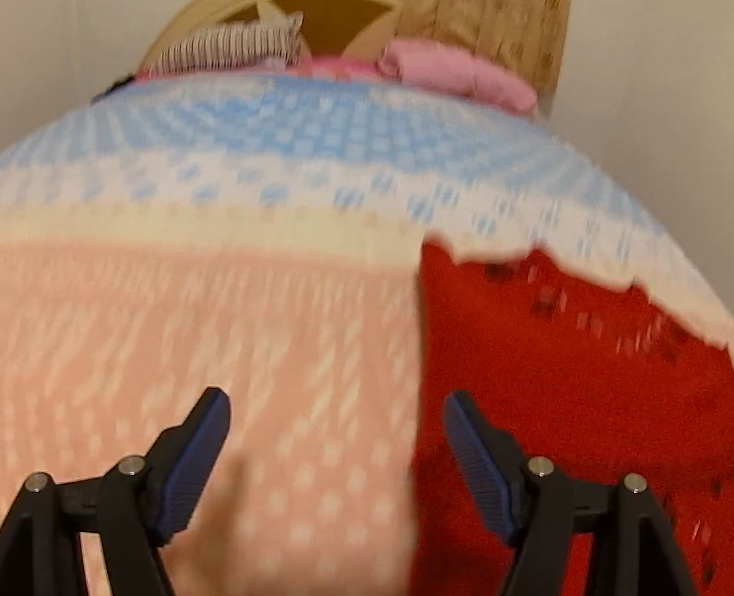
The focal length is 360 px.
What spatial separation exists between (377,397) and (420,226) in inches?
7.23

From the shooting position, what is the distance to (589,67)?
1.316 metres

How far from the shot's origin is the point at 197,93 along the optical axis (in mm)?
690

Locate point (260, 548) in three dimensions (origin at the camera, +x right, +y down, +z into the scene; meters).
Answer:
(-0.042, 0.106, 0.120)

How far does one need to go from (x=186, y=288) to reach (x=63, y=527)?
0.646ft

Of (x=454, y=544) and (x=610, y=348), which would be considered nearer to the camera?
(x=454, y=544)

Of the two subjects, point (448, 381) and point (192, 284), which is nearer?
point (448, 381)

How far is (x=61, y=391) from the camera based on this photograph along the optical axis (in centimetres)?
14.4

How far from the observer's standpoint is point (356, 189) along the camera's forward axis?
359mm

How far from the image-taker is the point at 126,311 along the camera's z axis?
0.200 m

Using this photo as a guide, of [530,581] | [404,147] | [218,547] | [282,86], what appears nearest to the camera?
[530,581]

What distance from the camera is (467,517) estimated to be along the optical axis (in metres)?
0.133

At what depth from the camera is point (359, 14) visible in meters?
1.212

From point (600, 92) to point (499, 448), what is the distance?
6.975 ft

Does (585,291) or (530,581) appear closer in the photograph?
(530,581)

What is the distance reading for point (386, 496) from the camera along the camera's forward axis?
148mm

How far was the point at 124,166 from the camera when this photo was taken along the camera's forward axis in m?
0.360

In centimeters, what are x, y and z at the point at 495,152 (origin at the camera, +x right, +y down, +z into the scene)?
(23.0, -25.3, 56.7)

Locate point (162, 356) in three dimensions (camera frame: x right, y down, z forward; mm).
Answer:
(-118, 34, 182)

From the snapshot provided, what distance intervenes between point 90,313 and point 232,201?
17.1 centimetres

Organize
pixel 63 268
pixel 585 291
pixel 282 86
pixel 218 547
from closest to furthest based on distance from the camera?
pixel 218 547 → pixel 63 268 → pixel 585 291 → pixel 282 86

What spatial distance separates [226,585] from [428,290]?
0.207 meters

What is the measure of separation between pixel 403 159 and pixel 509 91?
92.9 cm
